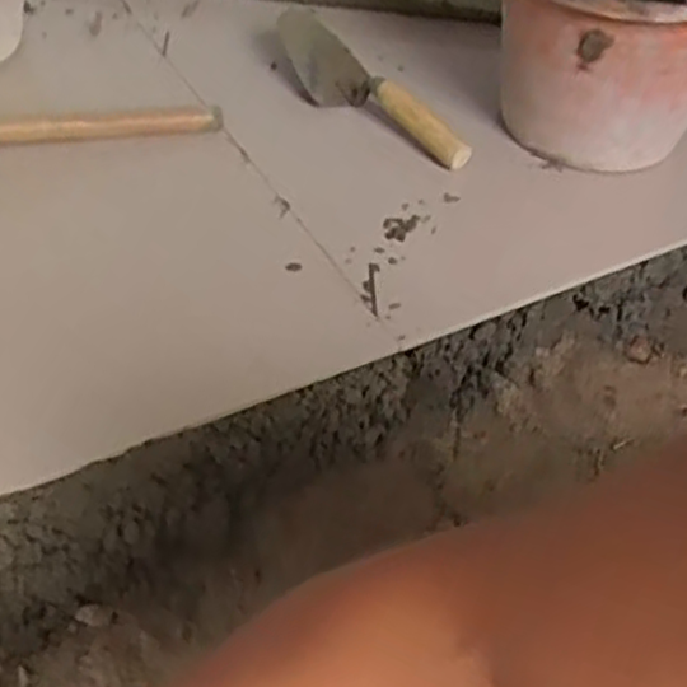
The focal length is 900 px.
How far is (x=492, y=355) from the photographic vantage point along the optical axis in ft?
2.573

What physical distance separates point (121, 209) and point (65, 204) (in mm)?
53

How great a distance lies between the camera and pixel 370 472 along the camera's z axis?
2.352 feet

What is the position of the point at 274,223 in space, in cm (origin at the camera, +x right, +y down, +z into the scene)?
(-6.5, -11.2, 84.0)

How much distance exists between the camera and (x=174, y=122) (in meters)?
0.893

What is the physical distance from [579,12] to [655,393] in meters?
0.327

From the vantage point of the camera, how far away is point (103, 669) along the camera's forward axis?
575 mm

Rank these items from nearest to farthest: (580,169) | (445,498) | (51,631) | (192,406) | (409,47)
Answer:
1. (51,631)
2. (445,498)
3. (192,406)
4. (580,169)
5. (409,47)

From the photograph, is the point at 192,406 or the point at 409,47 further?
the point at 409,47

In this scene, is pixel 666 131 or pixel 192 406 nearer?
pixel 192 406

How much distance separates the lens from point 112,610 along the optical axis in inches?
24.08

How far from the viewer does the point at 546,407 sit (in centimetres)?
76.9

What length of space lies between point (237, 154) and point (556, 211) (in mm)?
339

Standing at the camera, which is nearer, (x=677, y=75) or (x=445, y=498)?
(x=445, y=498)

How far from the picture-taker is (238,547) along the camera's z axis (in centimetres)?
65.7

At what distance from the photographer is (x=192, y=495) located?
662 millimetres

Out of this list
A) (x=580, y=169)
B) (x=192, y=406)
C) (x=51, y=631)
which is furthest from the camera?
(x=580, y=169)

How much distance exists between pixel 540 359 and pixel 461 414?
3.70 inches

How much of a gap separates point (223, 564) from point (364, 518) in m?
0.112

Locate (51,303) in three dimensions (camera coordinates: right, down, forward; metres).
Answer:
(-0.275, -0.038, 0.843)

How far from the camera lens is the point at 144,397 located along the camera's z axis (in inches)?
32.50

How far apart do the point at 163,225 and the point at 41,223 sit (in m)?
0.115

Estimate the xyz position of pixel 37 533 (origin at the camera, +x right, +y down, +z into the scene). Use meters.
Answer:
(-0.211, 0.131, 0.613)
